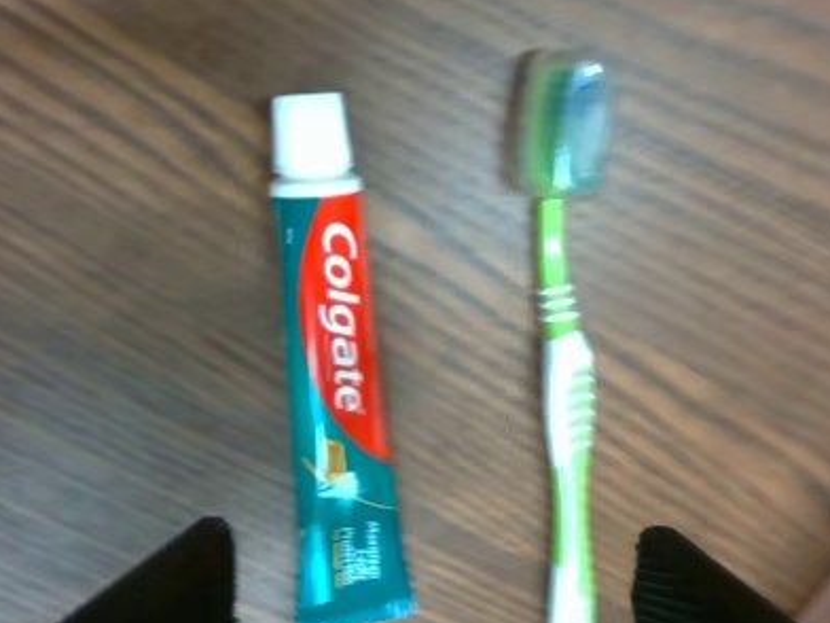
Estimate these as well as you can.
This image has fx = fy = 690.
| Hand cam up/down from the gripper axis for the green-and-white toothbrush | up |
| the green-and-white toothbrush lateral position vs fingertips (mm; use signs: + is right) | 31 |
